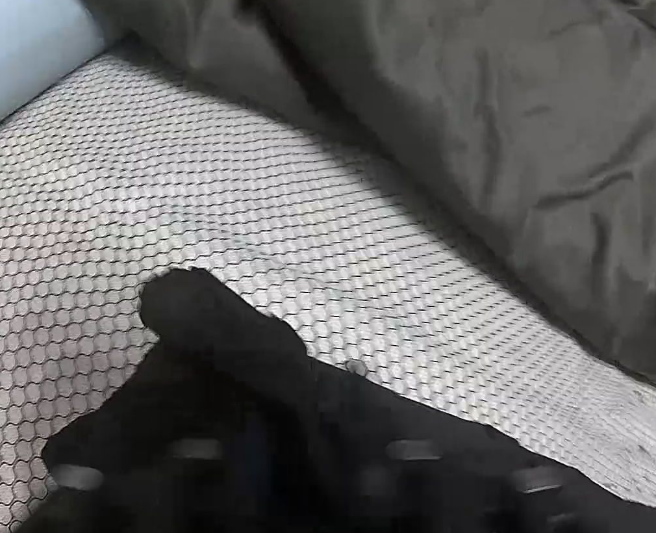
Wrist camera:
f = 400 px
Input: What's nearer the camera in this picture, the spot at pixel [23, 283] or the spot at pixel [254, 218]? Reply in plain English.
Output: The spot at pixel [23, 283] is closer.
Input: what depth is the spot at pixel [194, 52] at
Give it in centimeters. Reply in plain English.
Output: Close to 25.9 centimetres.
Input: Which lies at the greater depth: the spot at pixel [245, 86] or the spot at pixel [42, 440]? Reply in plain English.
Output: It's the spot at pixel [245, 86].
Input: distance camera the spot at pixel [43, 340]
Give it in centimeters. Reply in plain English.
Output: Its depth is about 16.5 centimetres.
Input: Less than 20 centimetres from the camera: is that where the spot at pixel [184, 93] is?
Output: no
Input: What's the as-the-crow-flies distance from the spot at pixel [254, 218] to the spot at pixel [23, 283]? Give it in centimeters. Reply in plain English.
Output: Approximately 15.0 centimetres.
